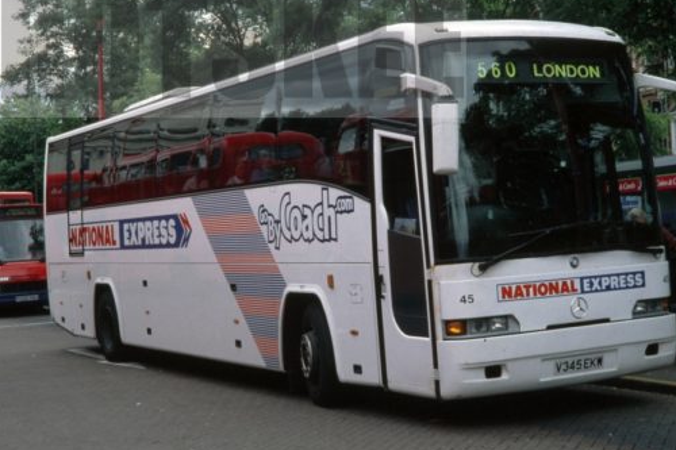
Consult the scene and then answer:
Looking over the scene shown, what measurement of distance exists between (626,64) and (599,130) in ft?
2.54

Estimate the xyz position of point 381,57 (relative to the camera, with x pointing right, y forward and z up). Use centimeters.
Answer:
(38, 1063, 146)

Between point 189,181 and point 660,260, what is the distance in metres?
6.11

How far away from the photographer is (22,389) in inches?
581

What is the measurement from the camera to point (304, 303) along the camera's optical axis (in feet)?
40.3

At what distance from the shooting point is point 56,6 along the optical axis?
5188 cm

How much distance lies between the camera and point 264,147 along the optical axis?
12.8 m

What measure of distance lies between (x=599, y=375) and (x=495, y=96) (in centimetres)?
251

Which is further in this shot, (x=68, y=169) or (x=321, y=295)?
(x=68, y=169)

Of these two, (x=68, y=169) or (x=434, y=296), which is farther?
(x=68, y=169)

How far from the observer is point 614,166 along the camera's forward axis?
10455mm

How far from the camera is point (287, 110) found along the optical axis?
1240 centimetres

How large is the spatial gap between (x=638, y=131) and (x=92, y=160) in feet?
32.1

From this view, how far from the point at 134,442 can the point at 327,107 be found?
363 cm

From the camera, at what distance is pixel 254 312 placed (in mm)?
13176

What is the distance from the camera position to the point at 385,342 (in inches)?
417

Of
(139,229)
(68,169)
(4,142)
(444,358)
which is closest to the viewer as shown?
(444,358)

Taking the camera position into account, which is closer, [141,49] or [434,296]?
[434,296]

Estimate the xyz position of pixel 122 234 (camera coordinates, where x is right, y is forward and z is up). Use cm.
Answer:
(-301, 1700, -13)

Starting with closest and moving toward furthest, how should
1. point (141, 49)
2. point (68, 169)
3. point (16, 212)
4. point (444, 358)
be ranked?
point (444, 358) < point (68, 169) < point (16, 212) < point (141, 49)

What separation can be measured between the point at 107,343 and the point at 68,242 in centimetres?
209

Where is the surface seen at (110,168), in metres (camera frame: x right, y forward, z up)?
(-3.27, 17.47, 0.82)

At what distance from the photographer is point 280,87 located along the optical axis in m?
12.6
